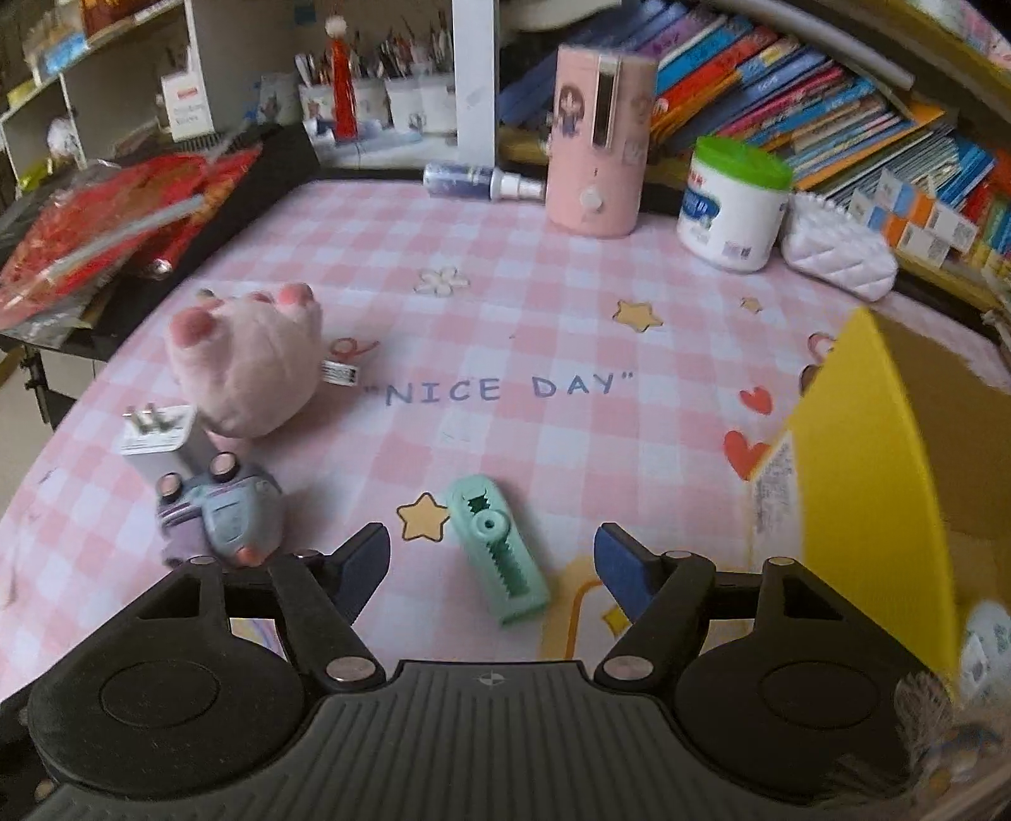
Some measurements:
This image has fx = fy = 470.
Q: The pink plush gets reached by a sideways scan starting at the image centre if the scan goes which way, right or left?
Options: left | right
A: left
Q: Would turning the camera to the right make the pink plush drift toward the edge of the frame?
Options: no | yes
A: yes
